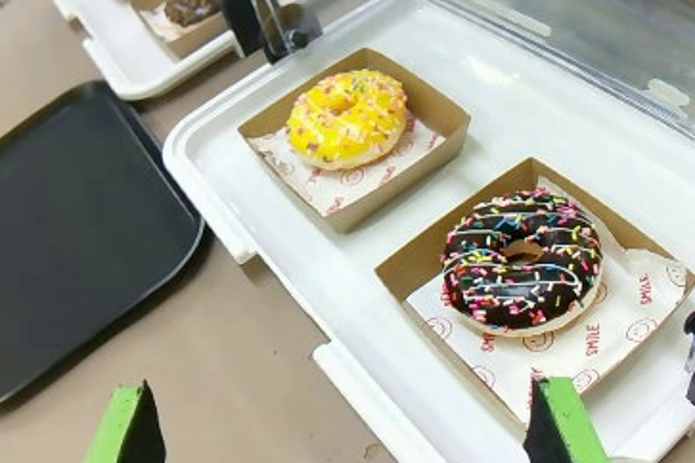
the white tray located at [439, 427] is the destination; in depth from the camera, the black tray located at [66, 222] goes closer
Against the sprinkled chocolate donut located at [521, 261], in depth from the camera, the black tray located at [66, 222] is farther.
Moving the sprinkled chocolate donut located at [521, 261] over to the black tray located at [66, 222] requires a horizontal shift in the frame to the left.
